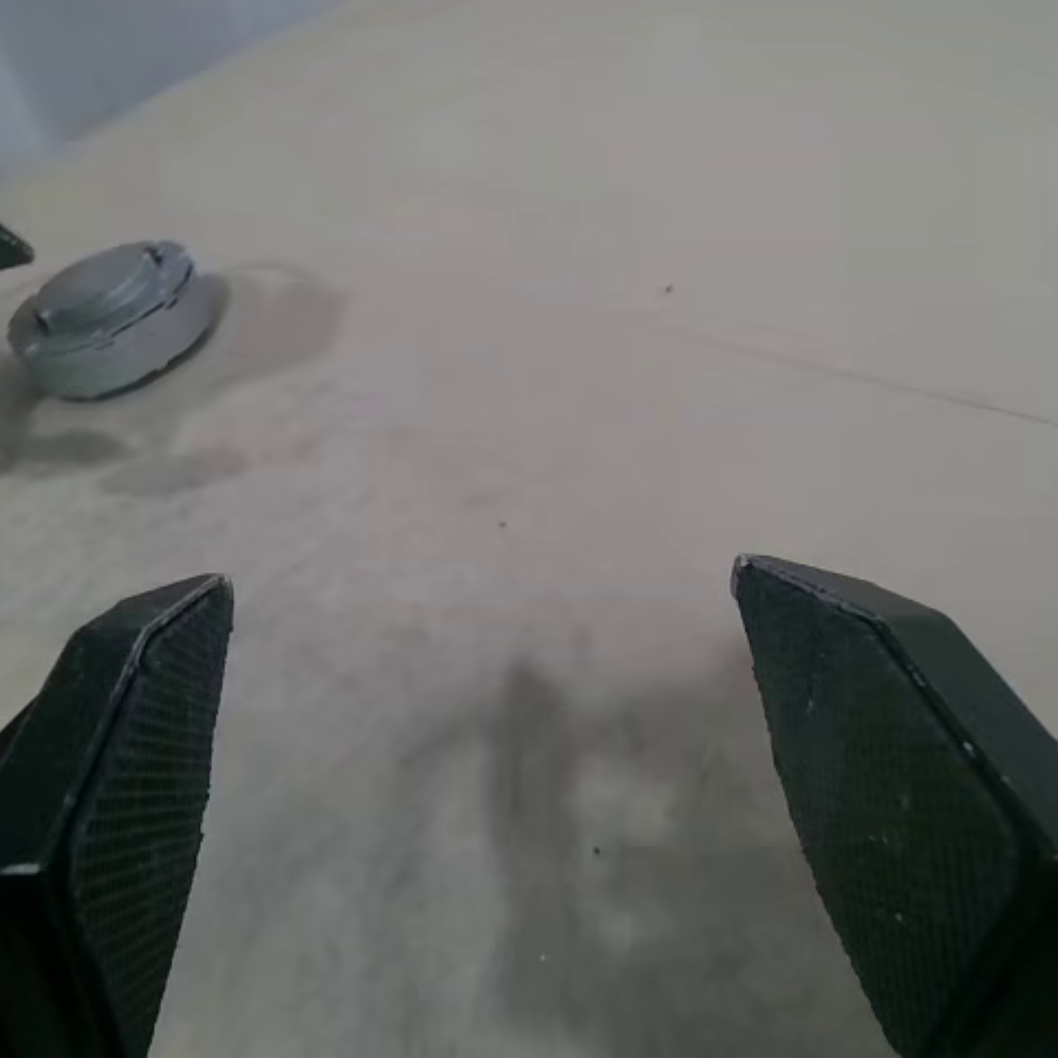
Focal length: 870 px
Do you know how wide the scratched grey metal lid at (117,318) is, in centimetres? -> 8.2
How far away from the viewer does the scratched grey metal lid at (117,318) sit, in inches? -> 14.0
